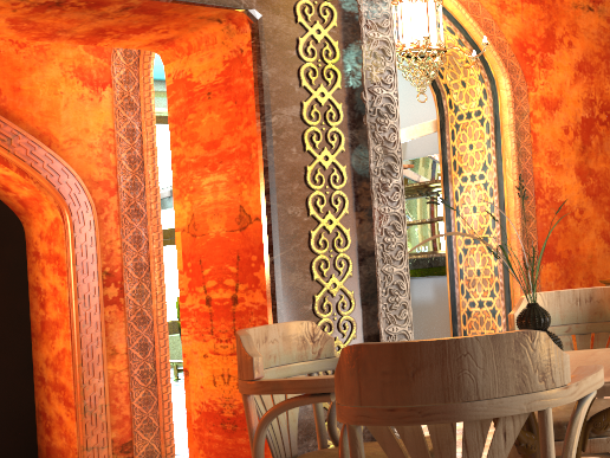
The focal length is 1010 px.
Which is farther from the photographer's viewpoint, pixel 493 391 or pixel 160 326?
pixel 160 326

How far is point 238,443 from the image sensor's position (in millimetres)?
5894

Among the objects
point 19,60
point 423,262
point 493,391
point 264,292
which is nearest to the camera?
point 493,391

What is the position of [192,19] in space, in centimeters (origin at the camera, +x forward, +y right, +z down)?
(573, -57, -109)

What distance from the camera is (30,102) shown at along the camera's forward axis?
27.3 feet

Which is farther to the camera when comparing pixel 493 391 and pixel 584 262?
pixel 584 262

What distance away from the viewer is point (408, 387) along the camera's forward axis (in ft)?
8.60

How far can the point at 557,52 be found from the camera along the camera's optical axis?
430 inches

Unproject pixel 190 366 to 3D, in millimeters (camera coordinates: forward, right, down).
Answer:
(6371, -602, 795)

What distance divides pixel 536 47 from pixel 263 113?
5.98 meters

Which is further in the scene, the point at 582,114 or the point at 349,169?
the point at 582,114

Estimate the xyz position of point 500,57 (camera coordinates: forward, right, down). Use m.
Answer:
(10.42, 1.92, -1.78)

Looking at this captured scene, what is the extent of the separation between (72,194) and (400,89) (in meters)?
5.69

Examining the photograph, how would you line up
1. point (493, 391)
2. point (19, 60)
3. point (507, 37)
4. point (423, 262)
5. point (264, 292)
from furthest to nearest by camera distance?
point (423, 262) → point (507, 37) → point (19, 60) → point (264, 292) → point (493, 391)

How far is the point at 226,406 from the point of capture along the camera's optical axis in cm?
600

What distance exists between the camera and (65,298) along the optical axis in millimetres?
8372

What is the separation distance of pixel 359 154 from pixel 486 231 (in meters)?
5.24

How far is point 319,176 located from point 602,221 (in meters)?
6.30

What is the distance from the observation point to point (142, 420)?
8.52 m

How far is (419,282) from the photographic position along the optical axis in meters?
12.9

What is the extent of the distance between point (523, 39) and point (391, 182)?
5499mm

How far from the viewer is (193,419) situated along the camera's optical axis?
637cm

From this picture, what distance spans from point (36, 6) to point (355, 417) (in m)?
3.38
